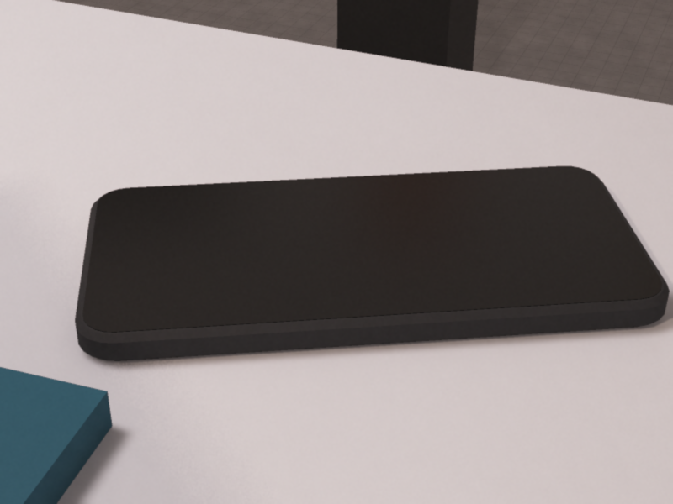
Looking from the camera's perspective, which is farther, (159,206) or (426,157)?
(426,157)

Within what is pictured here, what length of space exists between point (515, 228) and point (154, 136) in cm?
12.4

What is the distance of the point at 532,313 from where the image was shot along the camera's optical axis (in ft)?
0.85

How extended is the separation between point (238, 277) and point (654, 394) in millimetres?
101

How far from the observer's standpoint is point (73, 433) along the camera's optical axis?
219mm

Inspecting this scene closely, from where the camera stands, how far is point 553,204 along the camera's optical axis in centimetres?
29.7

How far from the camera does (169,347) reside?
251 millimetres

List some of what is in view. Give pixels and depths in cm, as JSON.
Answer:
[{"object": "phone", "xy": [359, 263], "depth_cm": 27.3}]

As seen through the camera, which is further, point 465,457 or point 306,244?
point 306,244

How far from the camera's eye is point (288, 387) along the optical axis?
0.807 ft

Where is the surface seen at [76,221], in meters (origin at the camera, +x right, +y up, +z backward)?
(-0.072, 0.009, -0.304)

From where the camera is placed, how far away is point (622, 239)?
28.3 centimetres

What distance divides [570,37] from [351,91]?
2.10 m

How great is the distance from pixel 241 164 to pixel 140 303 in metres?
0.09

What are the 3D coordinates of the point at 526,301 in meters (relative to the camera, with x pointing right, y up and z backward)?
(0.045, -0.012, -0.260)

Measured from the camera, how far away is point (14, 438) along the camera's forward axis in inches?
8.56

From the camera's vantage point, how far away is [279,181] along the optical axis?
30.7 cm

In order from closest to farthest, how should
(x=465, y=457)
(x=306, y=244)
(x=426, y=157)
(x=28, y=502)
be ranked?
(x=28, y=502) → (x=465, y=457) → (x=306, y=244) → (x=426, y=157)
